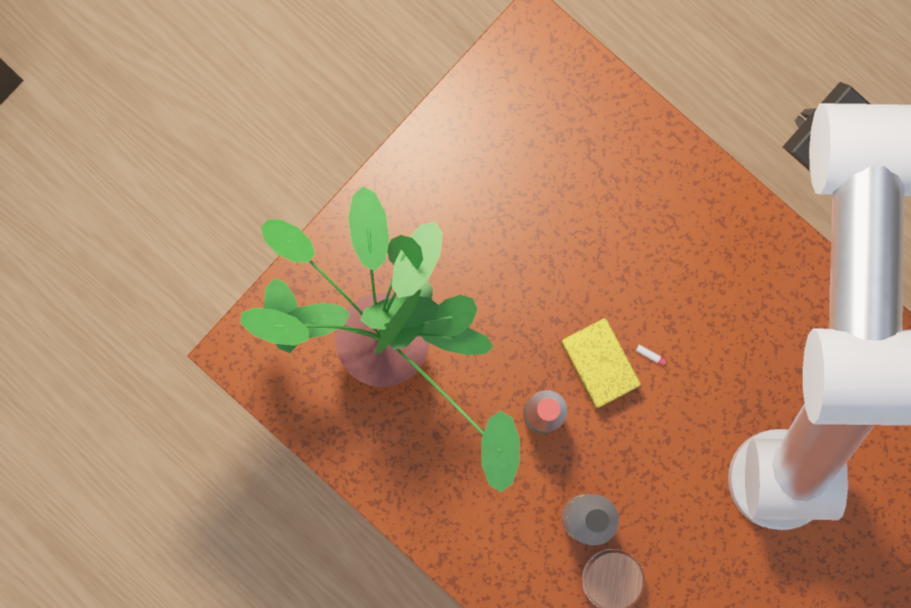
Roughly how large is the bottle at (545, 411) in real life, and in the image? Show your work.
Actual span ≈ 5.9 cm
Edges: (523, 411), (567, 411)
Span in pixels = 567 - 523 = 44 px
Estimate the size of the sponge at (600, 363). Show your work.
Actual span ≈ 10.4 cm
Edges: (582, 330), (618, 396)
Span in pixels = √((618 - 582)² + (396 - 330)²) = 75 px
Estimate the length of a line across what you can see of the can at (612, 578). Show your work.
Actual span ≈ 8.6 cm
Edges: (582, 578), (644, 578)
Span in pixels = 644 - 582 = 62 px
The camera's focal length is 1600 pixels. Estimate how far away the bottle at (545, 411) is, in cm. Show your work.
Depth = focal length × actual span / span in pixels = 1600 × 5.9 / 44 = 214.5 cm
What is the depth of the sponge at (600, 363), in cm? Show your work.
Depth = focal length × actual span / span in pixels = 1600 × 10.4 / 75 = 221.9 cm
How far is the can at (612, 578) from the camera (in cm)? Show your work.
Depth = focal length × actual span / span in pixels = 1600 × 8.6 / 62 = 221.9 cm
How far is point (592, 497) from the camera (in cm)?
211.0
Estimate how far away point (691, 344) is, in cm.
227.0
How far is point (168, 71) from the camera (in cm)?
293.8
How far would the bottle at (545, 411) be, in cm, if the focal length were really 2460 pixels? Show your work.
Depth = focal length × actual span / span in pixels = 2460 × 5.9 / 44 = 329.9 cm
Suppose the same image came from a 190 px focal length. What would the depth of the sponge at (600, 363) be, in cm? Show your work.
Depth = focal length × actual span / span in pixels = 190 × 10.4 / 75 = 26.3 cm
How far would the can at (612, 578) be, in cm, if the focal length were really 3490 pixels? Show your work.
Depth = focal length × actual span / span in pixels = 3490 × 8.6 / 62 = 484.1 cm
